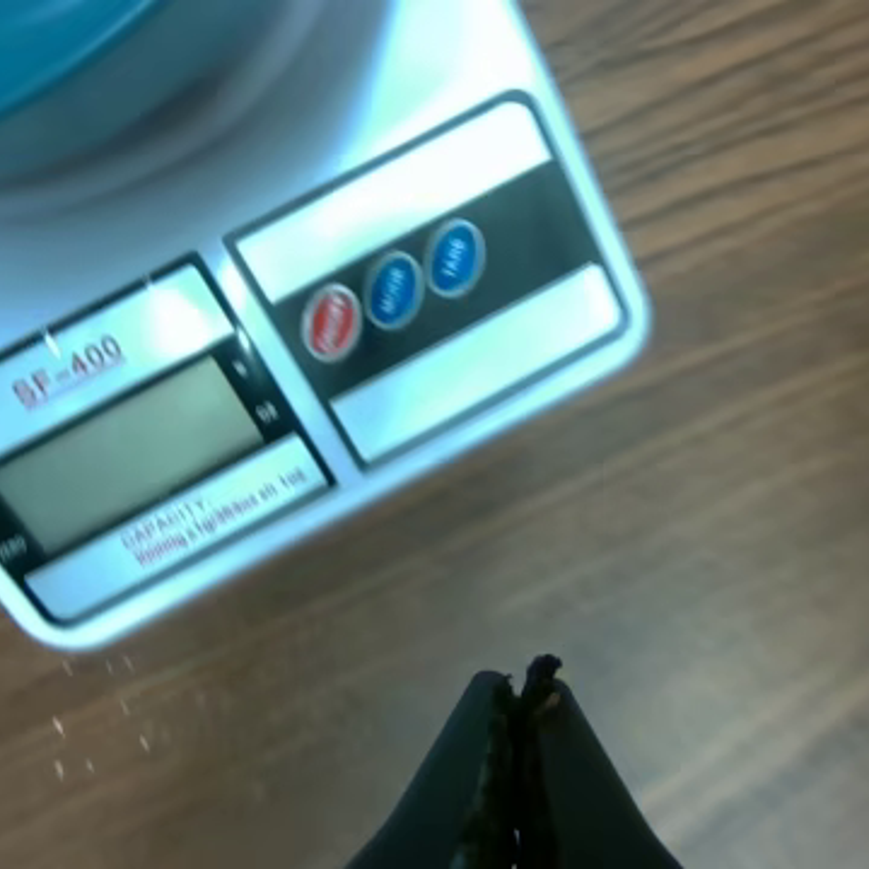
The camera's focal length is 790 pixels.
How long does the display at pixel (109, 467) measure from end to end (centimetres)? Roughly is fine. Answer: 5 centimetres
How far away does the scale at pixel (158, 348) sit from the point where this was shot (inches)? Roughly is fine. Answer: 6 inches
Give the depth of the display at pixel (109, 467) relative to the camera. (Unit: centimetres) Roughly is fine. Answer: 16 centimetres
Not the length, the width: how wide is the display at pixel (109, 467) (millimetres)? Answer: 20 millimetres
